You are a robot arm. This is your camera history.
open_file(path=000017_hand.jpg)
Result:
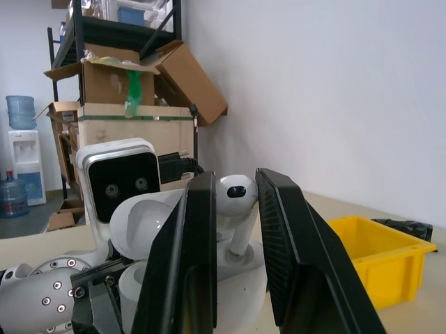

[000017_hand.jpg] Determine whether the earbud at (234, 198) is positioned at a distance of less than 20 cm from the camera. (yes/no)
Yes
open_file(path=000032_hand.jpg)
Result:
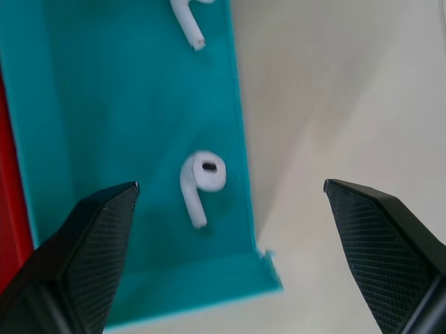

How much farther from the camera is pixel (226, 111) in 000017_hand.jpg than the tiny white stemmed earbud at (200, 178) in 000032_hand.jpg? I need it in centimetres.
111.4
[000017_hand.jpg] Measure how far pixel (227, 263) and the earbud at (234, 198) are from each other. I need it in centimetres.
2.6
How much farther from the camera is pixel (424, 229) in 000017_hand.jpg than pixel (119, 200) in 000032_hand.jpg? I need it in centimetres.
45.2
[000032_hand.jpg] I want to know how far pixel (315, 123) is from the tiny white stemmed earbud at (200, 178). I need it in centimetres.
7.3
